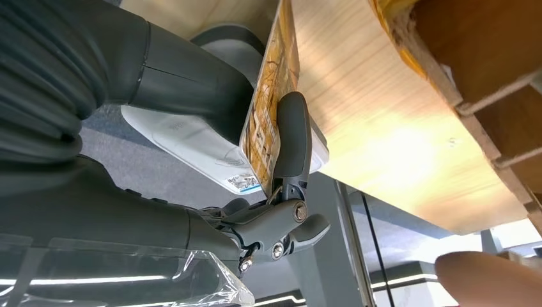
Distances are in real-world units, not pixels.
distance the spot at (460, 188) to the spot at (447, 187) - 0.02 m
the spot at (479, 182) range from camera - 0.32 m
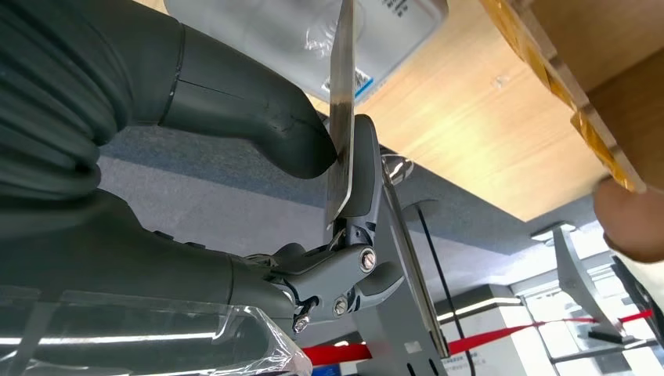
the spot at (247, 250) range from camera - 2.25 m
